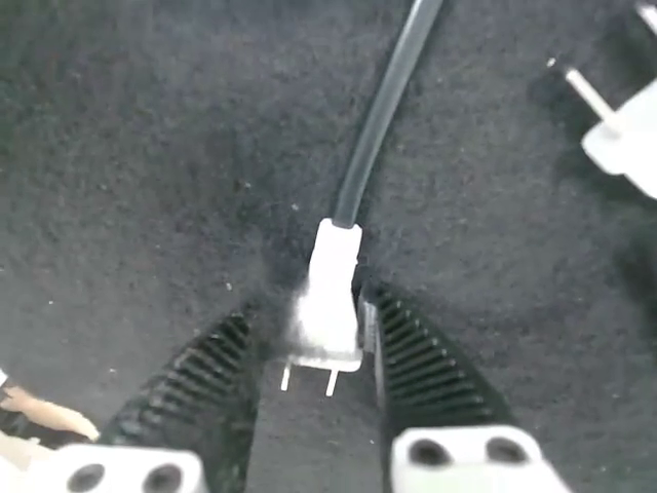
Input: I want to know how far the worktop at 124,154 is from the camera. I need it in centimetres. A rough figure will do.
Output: ~11 cm
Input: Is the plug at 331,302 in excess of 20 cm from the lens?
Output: No
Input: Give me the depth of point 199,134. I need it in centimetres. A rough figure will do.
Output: ~10 cm
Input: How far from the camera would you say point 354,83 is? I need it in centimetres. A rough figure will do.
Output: ~9 cm
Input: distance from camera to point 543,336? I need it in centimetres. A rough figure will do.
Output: ~11 cm
